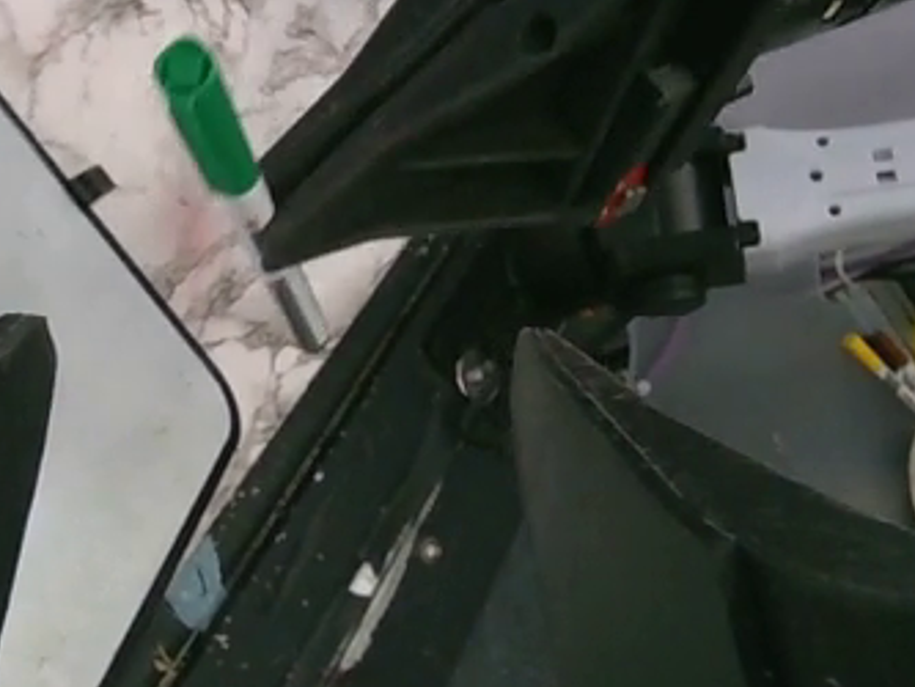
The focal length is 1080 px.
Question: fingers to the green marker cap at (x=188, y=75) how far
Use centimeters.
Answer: About 7.2 centimeters straight-line.

